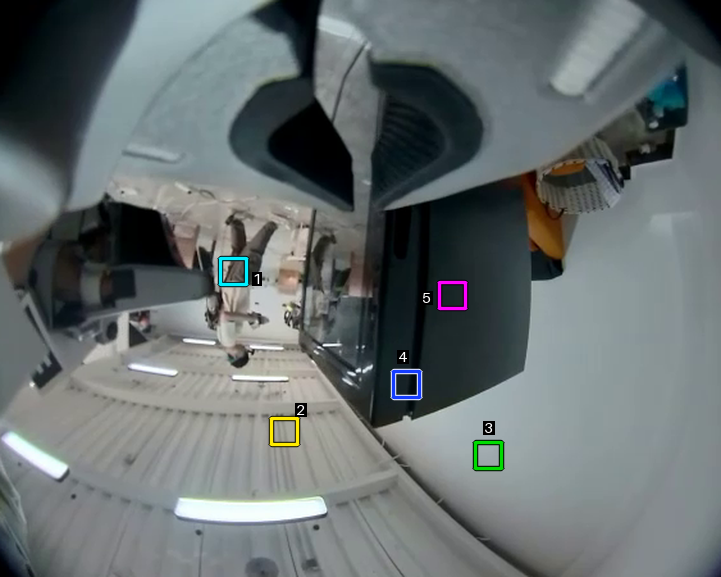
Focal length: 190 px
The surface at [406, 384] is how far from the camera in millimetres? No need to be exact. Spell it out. one hundred fifty-nine millimetres
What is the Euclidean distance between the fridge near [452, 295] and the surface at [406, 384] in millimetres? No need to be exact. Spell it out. ninety-nine millimetres
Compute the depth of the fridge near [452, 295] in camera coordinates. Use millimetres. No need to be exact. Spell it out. one hundred eighty-four millimetres
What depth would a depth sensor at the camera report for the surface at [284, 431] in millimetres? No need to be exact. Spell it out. two thousand three hundred thirty millimetres
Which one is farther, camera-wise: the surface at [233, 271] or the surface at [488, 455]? the surface at [233, 271]
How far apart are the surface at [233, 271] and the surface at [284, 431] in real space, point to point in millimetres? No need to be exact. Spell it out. two thousand three hundred forty-three millimetres
